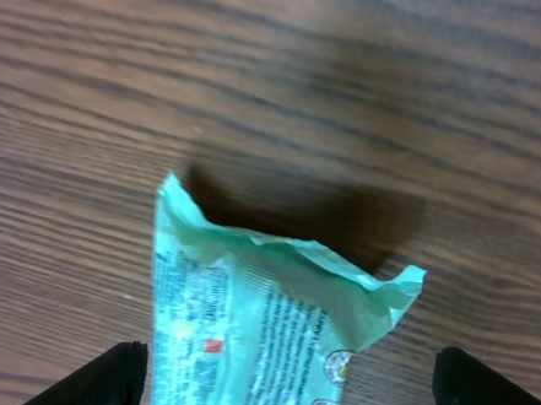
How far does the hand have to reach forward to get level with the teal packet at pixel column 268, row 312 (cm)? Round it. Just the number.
2
